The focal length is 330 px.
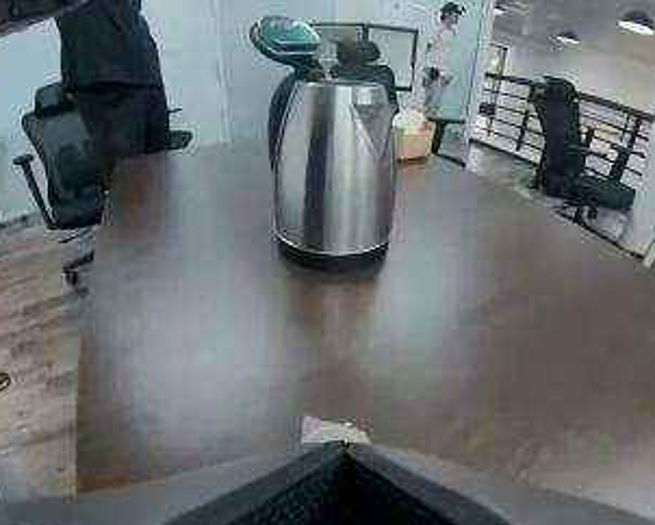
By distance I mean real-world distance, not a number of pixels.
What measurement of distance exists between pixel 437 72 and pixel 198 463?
4344mm

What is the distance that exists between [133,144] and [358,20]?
2.844 metres

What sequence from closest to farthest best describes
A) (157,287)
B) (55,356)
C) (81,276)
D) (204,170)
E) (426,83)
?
1. (157,287)
2. (204,170)
3. (55,356)
4. (81,276)
5. (426,83)

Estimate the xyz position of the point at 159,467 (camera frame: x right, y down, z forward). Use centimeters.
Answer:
(-12.3, 14.5, 19.8)

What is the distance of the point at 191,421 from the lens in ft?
0.760

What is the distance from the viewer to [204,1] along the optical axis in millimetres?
2313

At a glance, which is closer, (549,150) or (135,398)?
(135,398)

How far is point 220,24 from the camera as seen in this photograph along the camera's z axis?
2469 mm

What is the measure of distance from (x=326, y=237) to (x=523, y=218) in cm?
42.9

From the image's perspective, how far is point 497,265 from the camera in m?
0.426

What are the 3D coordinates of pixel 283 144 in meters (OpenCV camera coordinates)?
(-0.053, -0.138, 0.375)

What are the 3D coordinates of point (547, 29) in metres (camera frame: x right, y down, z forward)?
(3.697, -4.120, 4.343)

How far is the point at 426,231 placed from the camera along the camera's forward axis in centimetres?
49.9

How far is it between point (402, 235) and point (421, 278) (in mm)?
109

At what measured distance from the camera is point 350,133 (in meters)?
0.324

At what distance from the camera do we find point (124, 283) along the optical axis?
37.1cm

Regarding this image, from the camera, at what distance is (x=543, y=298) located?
0.369 m

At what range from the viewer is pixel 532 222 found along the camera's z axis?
55.7 cm

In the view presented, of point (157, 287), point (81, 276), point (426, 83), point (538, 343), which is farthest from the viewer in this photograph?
point (426, 83)

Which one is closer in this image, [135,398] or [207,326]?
[135,398]

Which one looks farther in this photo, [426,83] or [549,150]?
[426,83]

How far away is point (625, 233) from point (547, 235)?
2070mm

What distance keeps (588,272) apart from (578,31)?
636.6cm
